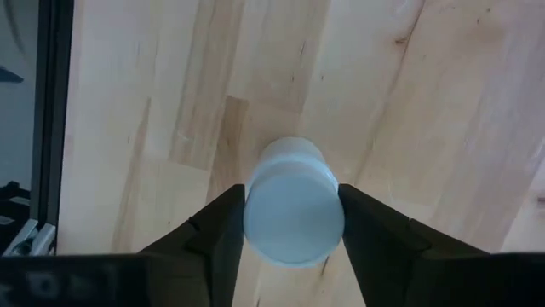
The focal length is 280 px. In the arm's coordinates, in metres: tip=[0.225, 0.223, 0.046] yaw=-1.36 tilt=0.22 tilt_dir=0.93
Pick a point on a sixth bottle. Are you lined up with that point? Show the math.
Sixth bottle: at (293, 212)
Spot straight below the gripper: (296, 200)
Offset right in the image ~ 0.000 m
Offset up in the image ~ 0.000 m
Image right, in the arm's axes = (cos(yaw), sin(yaw)) = (cos(-1.36), sin(-1.36)) = (0.209, -0.978)
Image up, in the arm's axes = (-sin(yaw), cos(yaw)) = (0.978, 0.209)
Move = offset right * image right + offset up * image up = 0.000 * (0.209, -0.978) + 0.000 * (0.978, 0.209) = (0.000, 0.000) m
Target = tip + move = (0.225, 0.223) + (0.000, 0.000) = (0.225, 0.223) m
Distance to move = sqrt(0.000**2 + 0.000**2) = 0.000 m
Lined up (within 0.02 m)? 0.000 < 0.02, so yes
